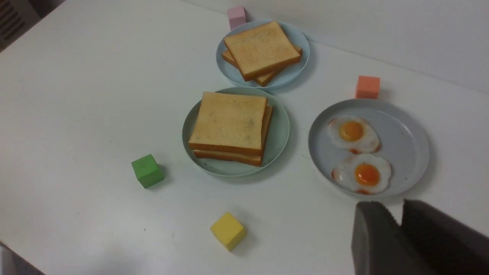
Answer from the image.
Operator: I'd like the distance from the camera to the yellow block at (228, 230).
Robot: 0.485 metres
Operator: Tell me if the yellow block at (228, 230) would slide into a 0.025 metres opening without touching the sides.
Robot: no
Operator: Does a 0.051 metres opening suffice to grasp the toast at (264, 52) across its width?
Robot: no
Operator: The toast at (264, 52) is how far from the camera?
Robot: 0.668 metres
